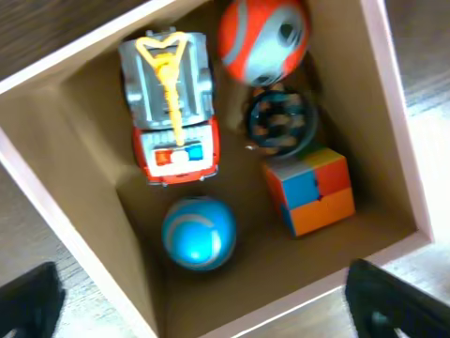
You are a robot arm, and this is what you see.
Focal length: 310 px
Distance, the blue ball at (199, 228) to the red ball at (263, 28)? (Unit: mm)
140
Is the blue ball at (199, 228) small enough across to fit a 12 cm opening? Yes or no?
yes
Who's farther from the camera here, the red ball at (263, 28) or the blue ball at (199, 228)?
blue ball
